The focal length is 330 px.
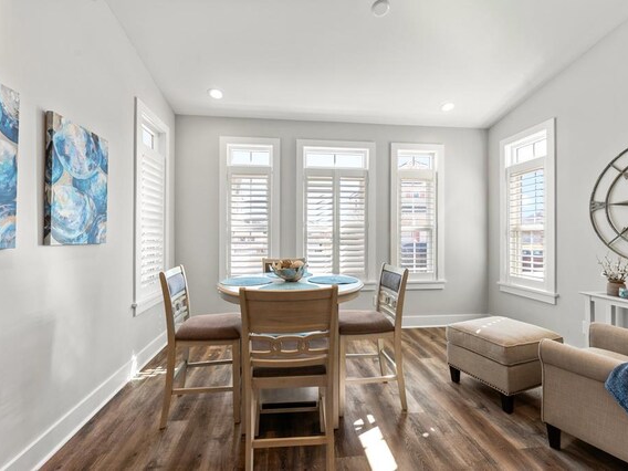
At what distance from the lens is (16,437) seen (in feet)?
5.24

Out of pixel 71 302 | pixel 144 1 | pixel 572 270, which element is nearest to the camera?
pixel 71 302

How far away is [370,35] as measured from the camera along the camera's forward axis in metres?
2.87

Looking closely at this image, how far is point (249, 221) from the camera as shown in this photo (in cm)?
405

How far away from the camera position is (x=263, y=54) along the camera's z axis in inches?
120

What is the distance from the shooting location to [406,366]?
3.05 metres

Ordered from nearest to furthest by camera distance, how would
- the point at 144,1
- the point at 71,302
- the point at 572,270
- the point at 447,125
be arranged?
the point at 71,302
the point at 144,1
the point at 572,270
the point at 447,125

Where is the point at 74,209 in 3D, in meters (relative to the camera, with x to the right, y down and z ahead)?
(-1.45, -0.16, 2.02)

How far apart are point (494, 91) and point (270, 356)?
12.0ft

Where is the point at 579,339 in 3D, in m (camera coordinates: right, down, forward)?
(2.49, 0.98, 3.14)

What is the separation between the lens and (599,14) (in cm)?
266

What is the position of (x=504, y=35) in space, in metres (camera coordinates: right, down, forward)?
(1.65, -1.72, 2.89)

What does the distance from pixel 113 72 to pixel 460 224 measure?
406 cm

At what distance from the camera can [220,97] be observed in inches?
144

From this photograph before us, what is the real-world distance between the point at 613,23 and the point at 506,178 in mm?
1705

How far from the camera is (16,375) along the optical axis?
63.1 inches

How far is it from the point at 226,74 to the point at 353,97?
1.38 m

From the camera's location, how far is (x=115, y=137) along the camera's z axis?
2597mm

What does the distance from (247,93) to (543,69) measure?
2986 mm

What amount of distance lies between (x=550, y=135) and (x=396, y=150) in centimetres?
160

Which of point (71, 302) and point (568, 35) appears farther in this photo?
point (568, 35)

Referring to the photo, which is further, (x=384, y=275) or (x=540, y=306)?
(x=540, y=306)
